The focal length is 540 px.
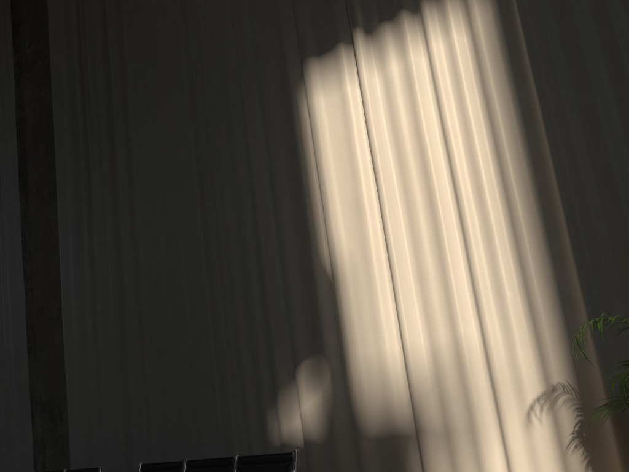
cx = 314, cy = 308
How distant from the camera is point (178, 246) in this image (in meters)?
6.09

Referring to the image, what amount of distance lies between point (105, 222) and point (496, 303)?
4.98m

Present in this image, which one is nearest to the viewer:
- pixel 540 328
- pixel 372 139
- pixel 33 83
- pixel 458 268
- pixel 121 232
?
pixel 540 328

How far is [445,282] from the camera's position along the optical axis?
438cm

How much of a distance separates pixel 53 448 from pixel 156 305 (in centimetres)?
287

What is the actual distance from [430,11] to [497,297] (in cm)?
252

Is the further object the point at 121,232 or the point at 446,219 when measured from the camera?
the point at 121,232

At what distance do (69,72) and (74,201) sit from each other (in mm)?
1878

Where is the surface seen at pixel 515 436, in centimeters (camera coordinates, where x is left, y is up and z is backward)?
(-149, -94, -400)

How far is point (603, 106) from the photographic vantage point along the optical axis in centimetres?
383

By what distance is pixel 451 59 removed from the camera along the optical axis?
4.50 m

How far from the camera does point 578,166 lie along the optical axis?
390cm

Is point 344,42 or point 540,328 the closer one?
point 540,328

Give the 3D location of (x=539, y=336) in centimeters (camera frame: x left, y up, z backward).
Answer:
(-164, -20, -395)

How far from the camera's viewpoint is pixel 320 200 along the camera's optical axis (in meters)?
5.17

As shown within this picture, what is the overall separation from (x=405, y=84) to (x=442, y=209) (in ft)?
3.94

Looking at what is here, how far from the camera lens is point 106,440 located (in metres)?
6.54

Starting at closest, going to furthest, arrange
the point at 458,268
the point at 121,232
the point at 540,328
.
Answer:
the point at 540,328
the point at 458,268
the point at 121,232

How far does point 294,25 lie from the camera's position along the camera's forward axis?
18.0ft

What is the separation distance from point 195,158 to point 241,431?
9.84ft

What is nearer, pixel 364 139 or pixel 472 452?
pixel 472 452

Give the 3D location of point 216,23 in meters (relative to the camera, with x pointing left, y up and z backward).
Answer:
(1.09, 3.17, -6.00)

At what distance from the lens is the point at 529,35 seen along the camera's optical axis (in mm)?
4107
